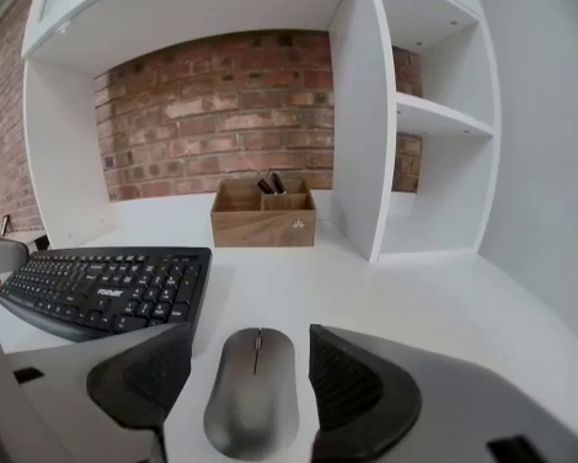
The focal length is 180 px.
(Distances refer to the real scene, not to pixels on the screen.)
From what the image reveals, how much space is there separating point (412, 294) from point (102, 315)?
0.380m

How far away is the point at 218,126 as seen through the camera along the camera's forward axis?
18.39 inches

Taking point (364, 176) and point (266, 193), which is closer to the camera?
point (364, 176)

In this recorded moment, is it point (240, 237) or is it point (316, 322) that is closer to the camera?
point (316, 322)

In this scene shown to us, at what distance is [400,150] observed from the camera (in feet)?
1.824

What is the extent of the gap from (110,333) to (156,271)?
8.9 centimetres

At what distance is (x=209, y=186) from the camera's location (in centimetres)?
52.8

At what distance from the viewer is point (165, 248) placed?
22.0 cm

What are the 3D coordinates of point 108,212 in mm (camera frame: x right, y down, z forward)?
(-571, -67, 424)

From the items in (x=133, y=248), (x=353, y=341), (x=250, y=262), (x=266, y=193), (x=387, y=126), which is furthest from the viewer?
(x=266, y=193)

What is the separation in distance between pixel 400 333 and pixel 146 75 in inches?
32.49

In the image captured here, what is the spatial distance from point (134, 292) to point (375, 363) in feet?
0.738

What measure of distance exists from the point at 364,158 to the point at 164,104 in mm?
568

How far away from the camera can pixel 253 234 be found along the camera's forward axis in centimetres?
33.8

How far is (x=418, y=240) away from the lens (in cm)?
37.7

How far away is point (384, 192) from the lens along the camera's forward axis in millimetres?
271

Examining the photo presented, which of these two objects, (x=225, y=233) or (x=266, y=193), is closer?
(x=225, y=233)

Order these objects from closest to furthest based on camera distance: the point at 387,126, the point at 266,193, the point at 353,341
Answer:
the point at 353,341 → the point at 387,126 → the point at 266,193

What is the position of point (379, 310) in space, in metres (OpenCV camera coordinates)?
(0.111, 0.093, 0.210)

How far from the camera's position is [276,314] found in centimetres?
19.9

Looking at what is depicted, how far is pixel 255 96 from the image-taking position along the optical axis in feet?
1.478

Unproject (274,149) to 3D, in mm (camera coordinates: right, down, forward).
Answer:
(-35, -236, 513)

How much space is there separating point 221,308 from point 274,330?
0.257 feet
